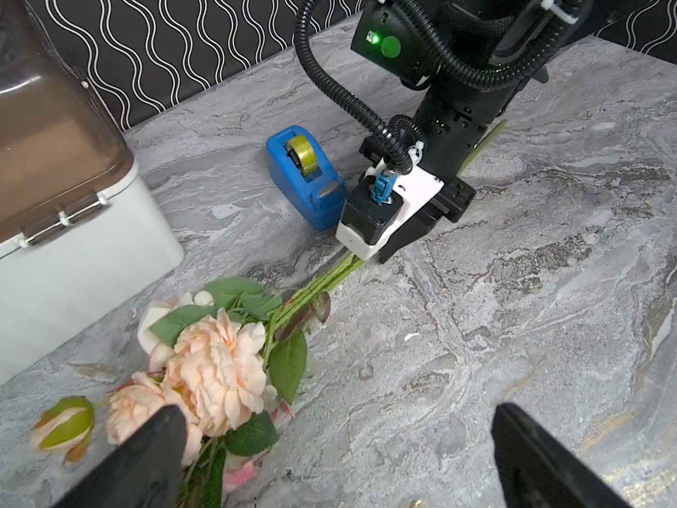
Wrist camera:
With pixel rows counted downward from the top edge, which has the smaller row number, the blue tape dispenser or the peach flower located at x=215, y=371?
The blue tape dispenser
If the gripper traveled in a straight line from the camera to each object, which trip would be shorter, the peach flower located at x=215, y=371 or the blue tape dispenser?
The peach flower
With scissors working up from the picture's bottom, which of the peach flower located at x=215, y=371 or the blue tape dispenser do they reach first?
The peach flower
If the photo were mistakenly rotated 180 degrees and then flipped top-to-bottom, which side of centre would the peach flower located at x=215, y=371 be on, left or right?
Right
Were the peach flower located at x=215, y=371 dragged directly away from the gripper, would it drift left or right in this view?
Left
